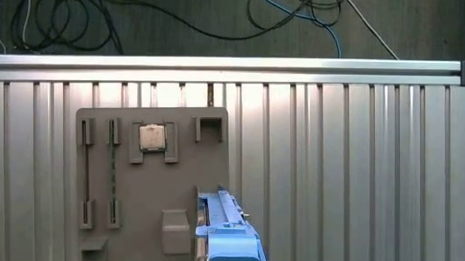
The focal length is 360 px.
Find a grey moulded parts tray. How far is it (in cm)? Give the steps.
Location: (146, 160)
Endpoints: (77, 189), (216, 189)
Apparent size = 216 − 77 = 139 px
Actual size ≈ 18.8 cm
Distance from the camera = focal length × actual size / apparent size = 360 × 18.8 / 139 = 48.7 cm
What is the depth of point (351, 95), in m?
0.522
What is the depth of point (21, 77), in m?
0.484
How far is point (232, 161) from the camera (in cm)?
50.8
